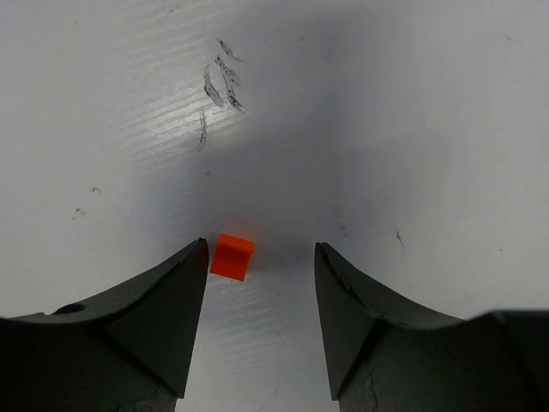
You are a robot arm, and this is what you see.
Along the viewing direction, how far away is the small orange lego?
1. 59.8 centimetres 2. 15.1 centimetres 3. 23.9 centimetres 4. 37.8 centimetres
2
For the small orange lego, what's the left/right correction for the gripper?
Left: 1.2 centimetres.
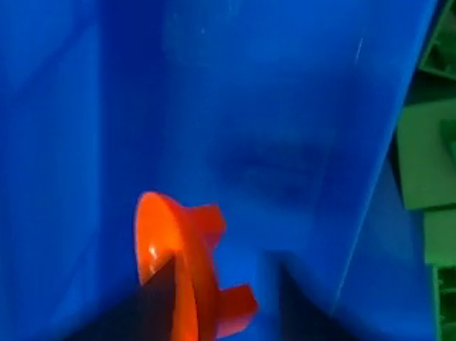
Along the viewing direction, how far away is the blue bin at (106, 30)?
1. 24.9 centimetres 2. 16.9 centimetres
2
For the round orange plastic lego, what's the left/right correction for the gripper?
Left: 1.3 centimetres.
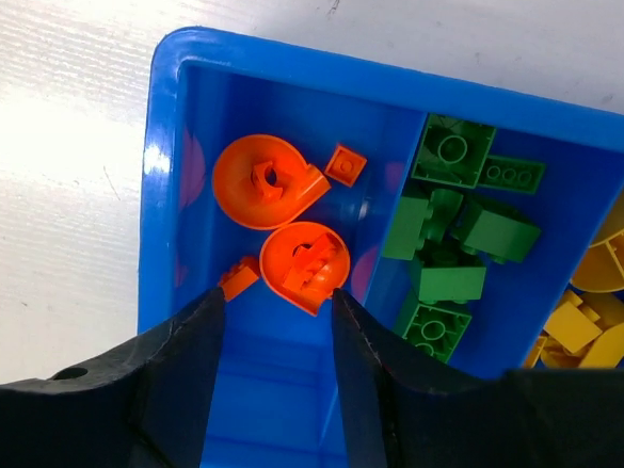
Along the viewing direction, how far away is the round orange plastic lego at (305, 261)?
1. 42.1 centimetres 2. 22.1 centimetres 3. 11.6 centimetres
2
For the round orange plastic lego at (305, 261), what's the left/right correction for the gripper?
Right: 1.3 centimetres.
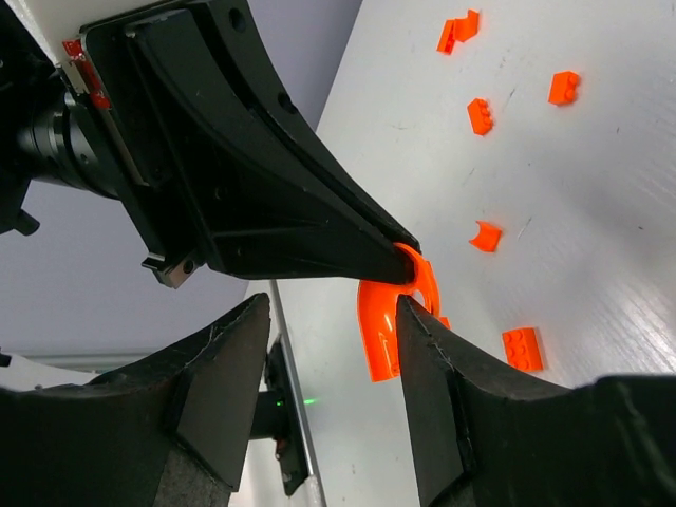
Along the viewing direction, how far away is the small orange lego at (520, 342)?
1. 13.6 centimetres 2. 23.6 centimetres 3. 41.2 centimetres 4. 71.9 centimetres
2
For the small orange lego at (520, 342), what's the left/right correction for the gripper?
1. left: 10.4 centimetres 2. right: 10.4 centimetres
2
